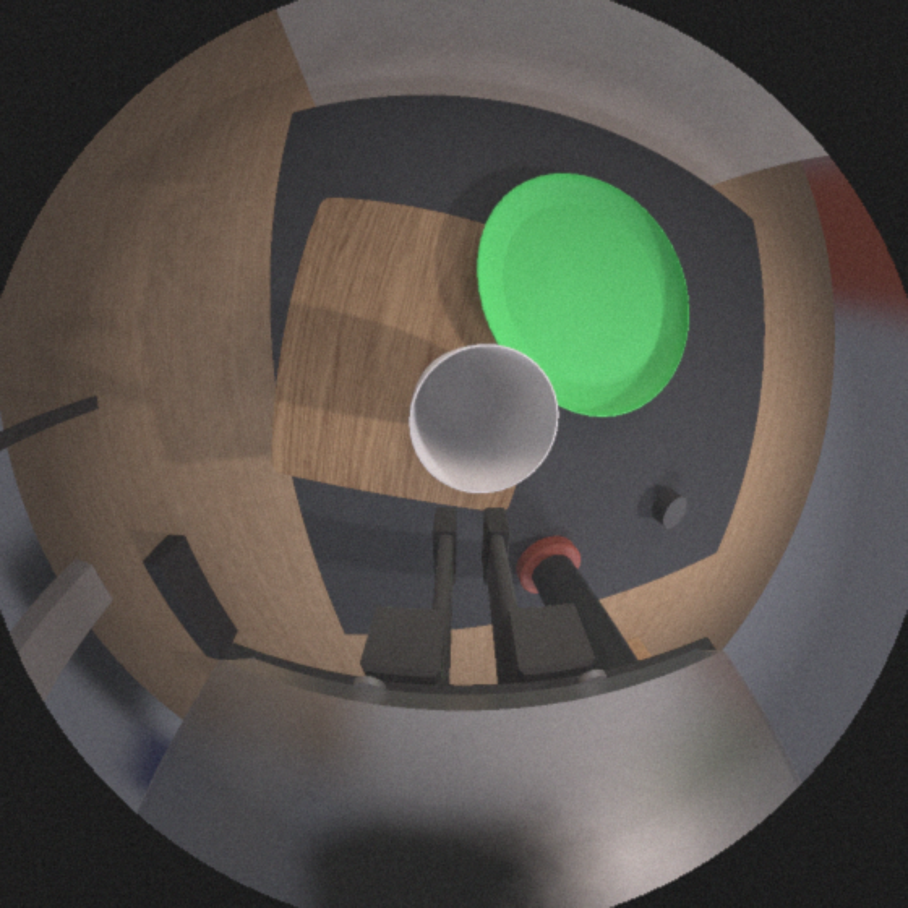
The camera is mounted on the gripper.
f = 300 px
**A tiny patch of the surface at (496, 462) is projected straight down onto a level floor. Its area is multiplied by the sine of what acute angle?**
2 degrees

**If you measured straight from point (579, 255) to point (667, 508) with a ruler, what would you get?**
36 centimeters

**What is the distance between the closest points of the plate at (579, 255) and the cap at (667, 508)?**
17 centimeters

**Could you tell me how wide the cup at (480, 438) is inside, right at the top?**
9 centimeters

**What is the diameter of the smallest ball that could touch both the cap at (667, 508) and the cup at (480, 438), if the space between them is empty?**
30 centimeters

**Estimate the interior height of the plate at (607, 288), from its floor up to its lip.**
2 centimeters

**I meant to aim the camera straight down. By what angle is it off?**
21 degrees

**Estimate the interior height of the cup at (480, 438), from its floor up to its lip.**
12 centimeters

